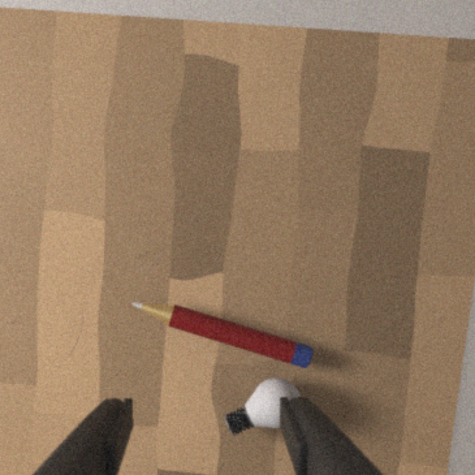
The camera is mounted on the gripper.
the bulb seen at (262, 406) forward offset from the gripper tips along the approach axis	97 mm
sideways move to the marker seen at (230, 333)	Right: 12 mm
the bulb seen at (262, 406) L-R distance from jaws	Right: 27 mm
